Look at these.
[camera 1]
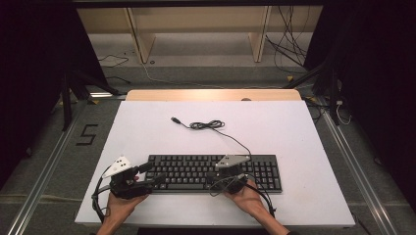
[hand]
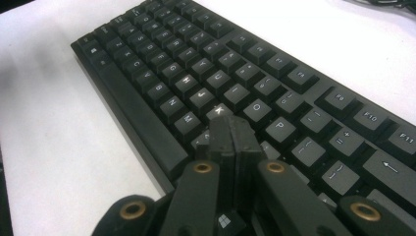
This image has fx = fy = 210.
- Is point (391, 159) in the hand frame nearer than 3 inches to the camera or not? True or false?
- False.
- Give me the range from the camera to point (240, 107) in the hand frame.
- 5.5 inches.
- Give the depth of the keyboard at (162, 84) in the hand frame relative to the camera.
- 6.3 inches.
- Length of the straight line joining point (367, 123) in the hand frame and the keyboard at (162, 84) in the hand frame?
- 5.2 inches.
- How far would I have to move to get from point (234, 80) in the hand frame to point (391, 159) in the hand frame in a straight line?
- 3.9 inches.
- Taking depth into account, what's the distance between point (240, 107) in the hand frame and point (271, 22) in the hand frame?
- 4.9 inches.
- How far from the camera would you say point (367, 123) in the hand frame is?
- 4.6 inches.
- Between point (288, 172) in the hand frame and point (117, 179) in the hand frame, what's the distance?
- 4.7 inches.
